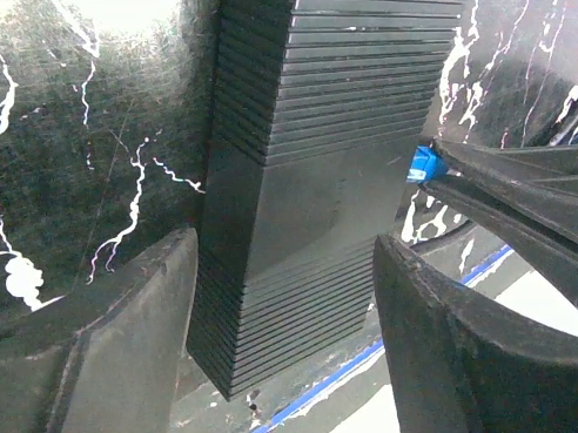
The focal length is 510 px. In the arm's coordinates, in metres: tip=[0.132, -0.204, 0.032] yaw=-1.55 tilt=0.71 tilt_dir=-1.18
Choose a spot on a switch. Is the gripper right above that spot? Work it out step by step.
Switch: pixel (318, 189)
Going straight down, the gripper lands at: (282, 242)
Gap right in the picture ≈ 0.011 m
Gap up in the picture ≈ 0.015 m
Picture right, in the arm's axes = (cos(yaw), sin(yaw)) = (cos(-1.55), sin(-1.55)) = (0.021, -1.000)
Picture up, in the arm's axes = (-sin(yaw), cos(yaw)) = (1.000, 0.021)
Move = gap right × picture right + gap up × picture up = 0.011 × (0.021, -1.000) + 0.015 × (1.000, 0.021) = (0.015, -0.011) m
Goal = tip + move = (0.132, -0.204) + (0.015, -0.011) = (0.147, -0.215) m
Length of the move = √(0.015² + (-0.011)²) = 0.019 m
Lined up (within 0.02 m)? 0.019 < 0.02, so yes
